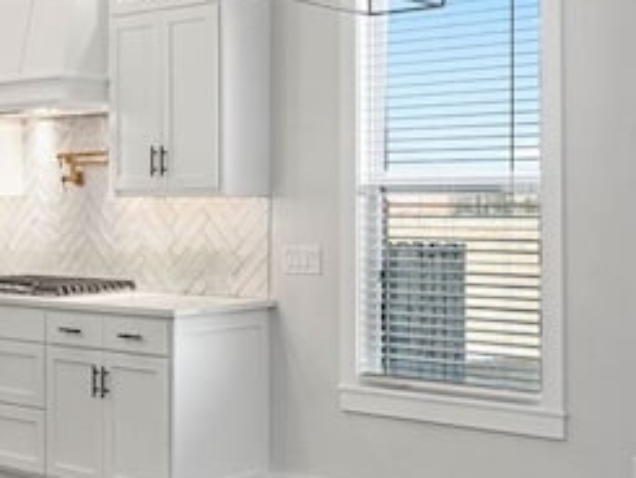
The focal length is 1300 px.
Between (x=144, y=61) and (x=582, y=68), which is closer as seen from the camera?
(x=582, y=68)

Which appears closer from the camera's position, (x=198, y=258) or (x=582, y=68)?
(x=582, y=68)

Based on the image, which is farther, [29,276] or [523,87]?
[29,276]

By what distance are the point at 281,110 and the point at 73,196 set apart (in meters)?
1.45

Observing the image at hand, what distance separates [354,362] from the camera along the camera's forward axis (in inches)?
212

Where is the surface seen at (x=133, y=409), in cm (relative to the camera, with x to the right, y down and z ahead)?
(-75, 70, 532)

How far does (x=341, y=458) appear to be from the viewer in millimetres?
5436

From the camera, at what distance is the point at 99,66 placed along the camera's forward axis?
580cm

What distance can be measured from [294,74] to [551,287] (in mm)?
1497

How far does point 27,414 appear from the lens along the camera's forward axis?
5752 mm

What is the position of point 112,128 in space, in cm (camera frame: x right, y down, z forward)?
(-91, -49, 578)

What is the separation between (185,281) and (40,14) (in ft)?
4.51

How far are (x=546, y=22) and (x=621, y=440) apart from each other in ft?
5.05

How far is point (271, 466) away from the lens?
566 centimetres

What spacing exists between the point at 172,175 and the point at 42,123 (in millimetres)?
1362

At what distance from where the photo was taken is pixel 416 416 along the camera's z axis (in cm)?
519

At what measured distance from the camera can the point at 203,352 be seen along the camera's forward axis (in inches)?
209

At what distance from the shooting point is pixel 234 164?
5.45m

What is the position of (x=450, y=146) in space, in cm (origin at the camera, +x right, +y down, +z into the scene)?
(52, -36, 517)

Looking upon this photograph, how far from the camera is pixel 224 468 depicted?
543cm

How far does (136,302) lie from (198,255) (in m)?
0.51
